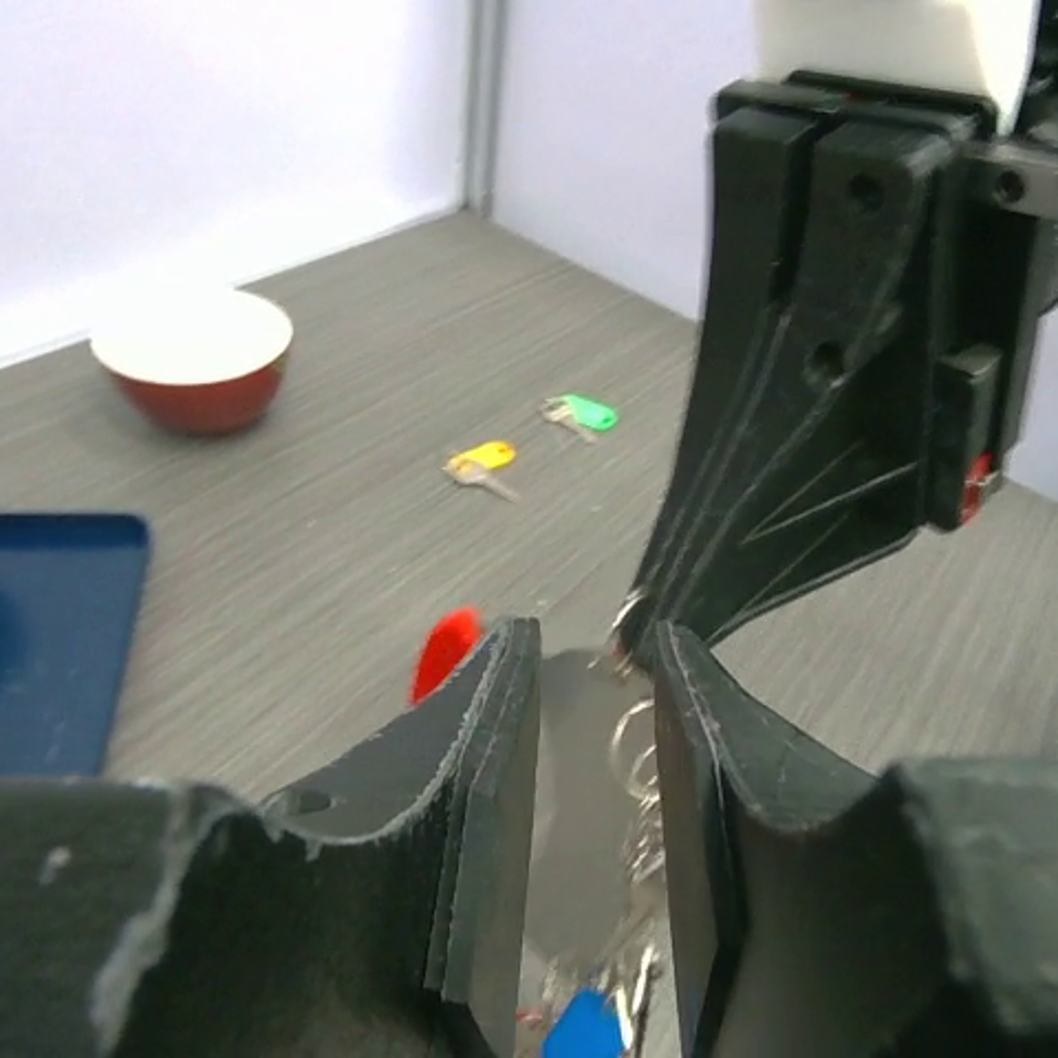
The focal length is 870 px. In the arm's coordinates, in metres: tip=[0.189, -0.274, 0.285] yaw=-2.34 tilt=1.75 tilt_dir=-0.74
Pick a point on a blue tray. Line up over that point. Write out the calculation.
Blue tray: at (23, 611)
Going straight down, the gripper lands: below the image
Gap right in the image ≈ -0.270 m
Gap up in the image ≈ 0.219 m
Image right, in the arm's axes = (cos(yaw), sin(yaw)) = (cos(-2.34), sin(-2.34)) = (-0.696, -0.718)
Image up, in the arm's axes = (-sin(yaw), cos(yaw)) = (0.718, -0.696)
Move = gap right × image right + gap up × image up = -0.270 × (-0.696, -0.718) + 0.219 × (0.718, -0.696) = (0.345, 0.041) m
Target = tip + move = (0.189, -0.274) + (0.345, 0.041) = (0.534, -0.233) m
Length of the move = √(0.345² + 0.041²) = 0.347 m
Lined up already (within 0.02 m)? 0.347 ≥ 0.02, so no
